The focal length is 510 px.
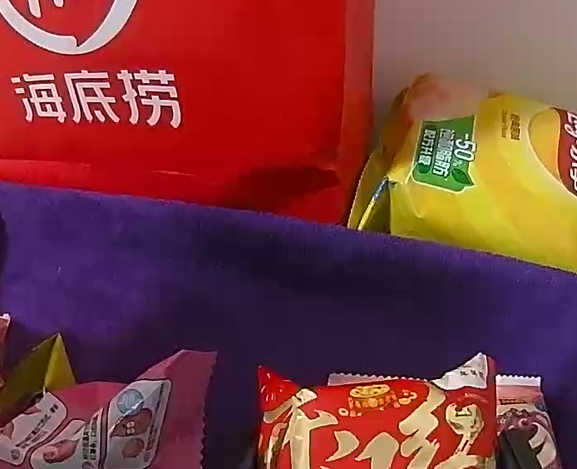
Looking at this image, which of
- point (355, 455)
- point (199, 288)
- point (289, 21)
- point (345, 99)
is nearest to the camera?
point (355, 455)

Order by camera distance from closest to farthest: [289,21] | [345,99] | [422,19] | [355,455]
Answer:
[355,455] → [289,21] → [345,99] → [422,19]

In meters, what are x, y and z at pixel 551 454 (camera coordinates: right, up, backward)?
(0.086, -0.072, -0.142)

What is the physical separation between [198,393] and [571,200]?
185mm

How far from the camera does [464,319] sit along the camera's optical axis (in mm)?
198

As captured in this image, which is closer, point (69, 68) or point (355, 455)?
point (355, 455)

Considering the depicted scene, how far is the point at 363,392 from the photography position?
0.100 meters

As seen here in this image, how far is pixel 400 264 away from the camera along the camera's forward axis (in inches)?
8.19

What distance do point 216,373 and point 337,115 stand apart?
114 mm

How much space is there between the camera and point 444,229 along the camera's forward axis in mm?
216

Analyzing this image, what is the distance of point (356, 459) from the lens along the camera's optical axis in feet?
0.298

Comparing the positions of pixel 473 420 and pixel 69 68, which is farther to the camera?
pixel 69 68

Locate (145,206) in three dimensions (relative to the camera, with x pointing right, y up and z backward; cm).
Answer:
(-6.8, 1.4, -23.6)

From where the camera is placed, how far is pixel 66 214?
25.0 centimetres

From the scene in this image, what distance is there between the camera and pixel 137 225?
0.786 feet

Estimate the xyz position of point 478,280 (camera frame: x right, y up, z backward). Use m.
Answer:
(0.077, -0.018, -0.198)

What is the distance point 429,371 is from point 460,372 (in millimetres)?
93

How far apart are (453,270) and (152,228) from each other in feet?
0.453

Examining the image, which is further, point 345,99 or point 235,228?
point 235,228

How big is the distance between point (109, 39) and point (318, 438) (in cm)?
16.7

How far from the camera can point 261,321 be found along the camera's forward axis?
22.0 centimetres

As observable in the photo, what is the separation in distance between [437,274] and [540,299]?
1.74 inches

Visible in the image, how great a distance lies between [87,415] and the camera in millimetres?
130
